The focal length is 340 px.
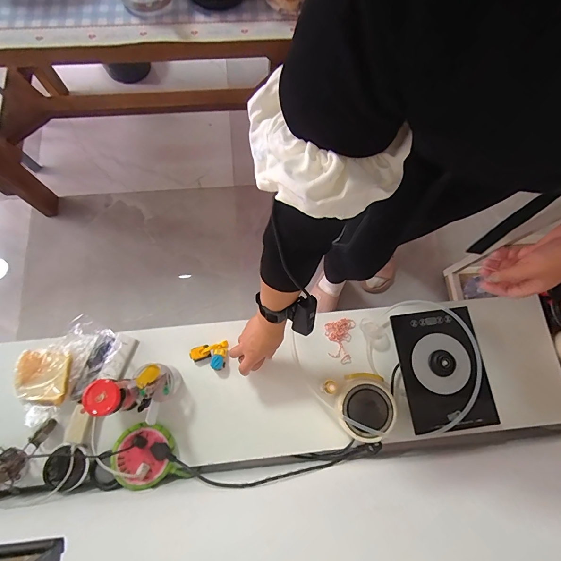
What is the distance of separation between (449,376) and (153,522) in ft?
2.085

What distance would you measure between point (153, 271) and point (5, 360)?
22.96 inches

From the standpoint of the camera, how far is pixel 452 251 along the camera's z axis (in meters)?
1.267

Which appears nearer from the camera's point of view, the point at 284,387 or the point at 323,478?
the point at 323,478

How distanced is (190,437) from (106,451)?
17.2 centimetres

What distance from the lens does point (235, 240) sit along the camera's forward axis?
1314mm

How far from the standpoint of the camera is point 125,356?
758mm

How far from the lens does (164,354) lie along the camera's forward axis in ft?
2.533

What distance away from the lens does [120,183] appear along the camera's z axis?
4.542 feet

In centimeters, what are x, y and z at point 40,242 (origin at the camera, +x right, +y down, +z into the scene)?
(-88.1, -14.1, 124.0)

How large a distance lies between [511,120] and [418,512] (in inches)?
21.63

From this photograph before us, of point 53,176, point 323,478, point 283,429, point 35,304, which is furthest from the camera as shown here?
point 53,176

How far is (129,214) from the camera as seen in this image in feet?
4.368

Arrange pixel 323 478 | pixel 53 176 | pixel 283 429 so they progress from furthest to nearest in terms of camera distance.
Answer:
pixel 53 176 > pixel 283 429 > pixel 323 478

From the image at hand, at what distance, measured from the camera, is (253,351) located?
630mm

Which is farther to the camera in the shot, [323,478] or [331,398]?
[331,398]

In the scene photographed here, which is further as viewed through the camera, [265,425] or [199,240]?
[199,240]

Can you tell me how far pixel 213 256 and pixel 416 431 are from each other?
908 millimetres

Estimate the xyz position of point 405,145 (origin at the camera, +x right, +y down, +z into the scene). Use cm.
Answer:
(10.6, -11.5, 28.6)

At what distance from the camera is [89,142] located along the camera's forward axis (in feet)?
4.782

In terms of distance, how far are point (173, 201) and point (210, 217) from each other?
0.571 feet

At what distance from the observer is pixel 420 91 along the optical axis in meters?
0.438

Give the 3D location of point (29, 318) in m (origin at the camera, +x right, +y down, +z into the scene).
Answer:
(-0.880, 0.131, 1.182)
